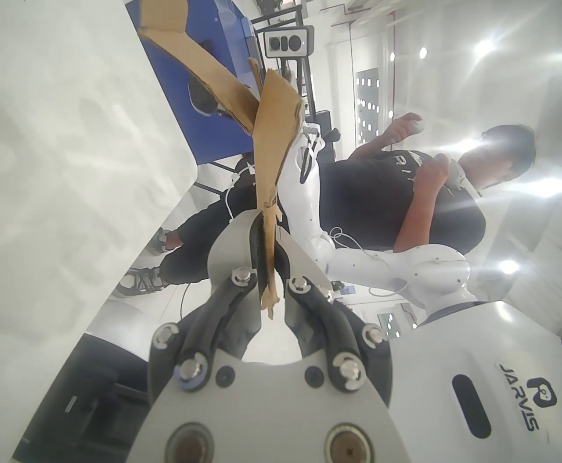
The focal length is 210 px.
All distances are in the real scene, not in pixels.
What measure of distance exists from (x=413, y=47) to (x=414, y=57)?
25.8cm

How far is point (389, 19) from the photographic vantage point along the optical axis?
17.187ft

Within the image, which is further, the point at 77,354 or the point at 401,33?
the point at 401,33

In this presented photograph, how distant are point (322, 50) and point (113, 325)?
25.150 feet

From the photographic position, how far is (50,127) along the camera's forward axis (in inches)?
8.76

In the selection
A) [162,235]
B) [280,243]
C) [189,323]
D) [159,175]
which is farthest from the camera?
[162,235]

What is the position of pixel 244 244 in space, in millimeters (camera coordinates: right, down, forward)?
(-14, 7, 108)

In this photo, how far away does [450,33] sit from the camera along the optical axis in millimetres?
3725

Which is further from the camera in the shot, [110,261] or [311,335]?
[110,261]

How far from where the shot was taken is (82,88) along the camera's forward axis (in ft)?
0.874

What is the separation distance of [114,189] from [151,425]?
0.343m

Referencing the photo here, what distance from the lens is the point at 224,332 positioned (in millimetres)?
73

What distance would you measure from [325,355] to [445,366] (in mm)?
330

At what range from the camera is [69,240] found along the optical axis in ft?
0.758

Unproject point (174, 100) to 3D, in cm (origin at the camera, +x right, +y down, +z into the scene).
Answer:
(-25.2, -33.7, 52.4)

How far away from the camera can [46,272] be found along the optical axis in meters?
0.203

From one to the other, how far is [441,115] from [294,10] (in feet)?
16.008

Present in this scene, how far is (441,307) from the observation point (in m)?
0.374

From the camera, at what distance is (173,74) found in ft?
1.622

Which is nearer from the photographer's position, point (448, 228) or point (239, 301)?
point (239, 301)

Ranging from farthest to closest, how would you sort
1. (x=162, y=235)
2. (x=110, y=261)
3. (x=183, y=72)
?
1. (x=162, y=235)
2. (x=183, y=72)
3. (x=110, y=261)

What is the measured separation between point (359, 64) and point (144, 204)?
7.753 metres

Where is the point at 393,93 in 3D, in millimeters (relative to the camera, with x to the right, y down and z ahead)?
(3466, -3960, 5782)
